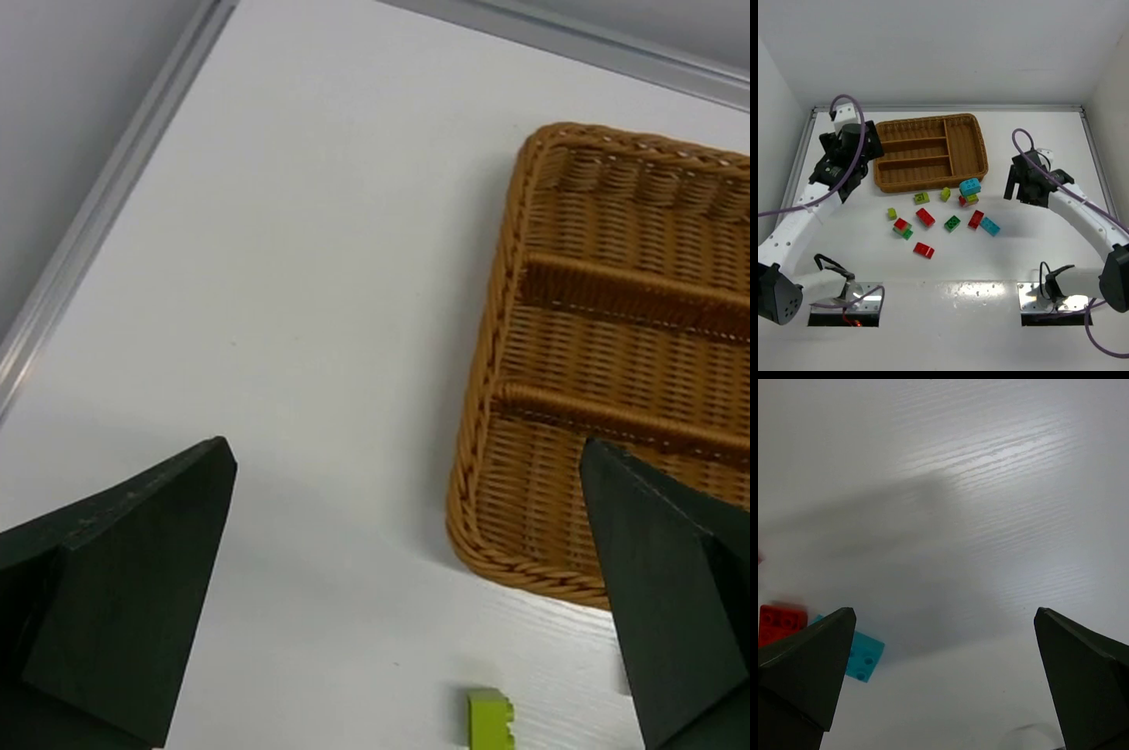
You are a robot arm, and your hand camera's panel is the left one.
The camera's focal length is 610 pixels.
claw tip to the yellow-green brick seen at x=489, y=721 distance:
25.2 cm.
